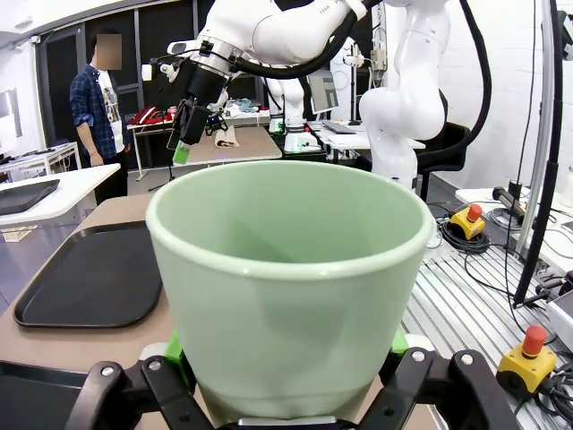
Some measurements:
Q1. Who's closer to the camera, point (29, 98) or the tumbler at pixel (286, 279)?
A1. The tumbler at pixel (286, 279)

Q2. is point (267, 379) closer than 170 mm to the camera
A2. Yep

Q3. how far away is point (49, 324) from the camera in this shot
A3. 36.3 cm

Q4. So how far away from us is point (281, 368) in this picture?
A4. 7.5 cm

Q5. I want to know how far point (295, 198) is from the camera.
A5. 13.5 cm

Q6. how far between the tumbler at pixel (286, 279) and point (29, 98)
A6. 581.5 cm

